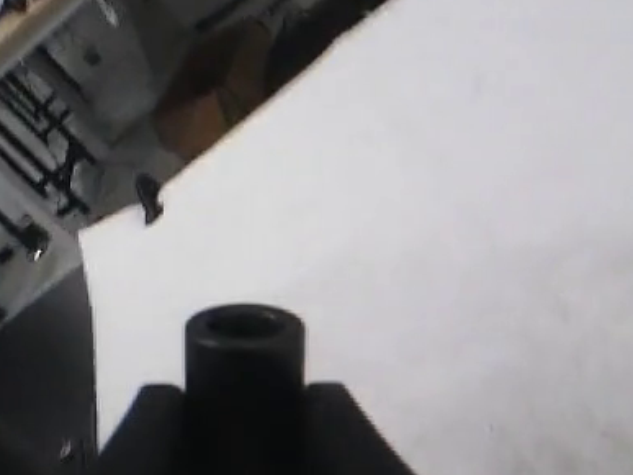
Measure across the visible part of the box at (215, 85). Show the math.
Physical span ≈ 40.4 cm
Edges: (158, 135), (270, 39)
Span in the image = √((270 - 158)² + (135 - 39)²) = 148 px
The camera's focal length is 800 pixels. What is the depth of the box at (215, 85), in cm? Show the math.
Depth = focal length · physical span / span in the image = 800 · 40.4 / 148 = 218.4 cm
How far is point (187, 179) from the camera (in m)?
0.758
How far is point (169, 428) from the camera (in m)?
0.099
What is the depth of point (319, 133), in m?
0.664
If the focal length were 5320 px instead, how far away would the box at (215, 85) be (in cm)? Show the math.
Depth = focal length · physical span / span in the image = 5320 · 40.4 / 148 = 1452.2 cm
